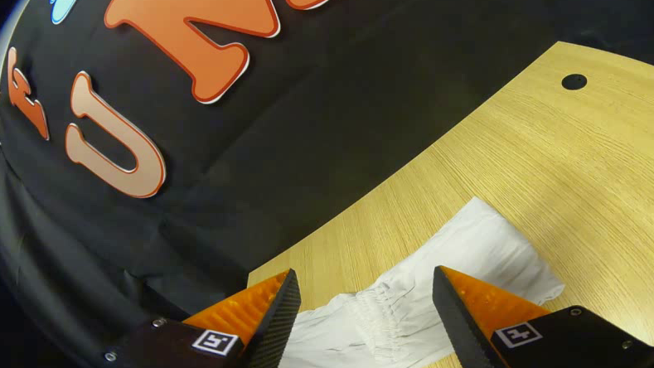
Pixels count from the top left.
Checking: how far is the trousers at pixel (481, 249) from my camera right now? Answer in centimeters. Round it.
27
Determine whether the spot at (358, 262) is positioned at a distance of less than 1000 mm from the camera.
Yes.
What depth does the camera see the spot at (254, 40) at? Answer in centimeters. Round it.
31
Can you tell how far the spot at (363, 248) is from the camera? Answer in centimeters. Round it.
47
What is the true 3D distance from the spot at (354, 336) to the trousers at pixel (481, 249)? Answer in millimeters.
203
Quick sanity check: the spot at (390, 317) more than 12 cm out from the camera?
Yes.
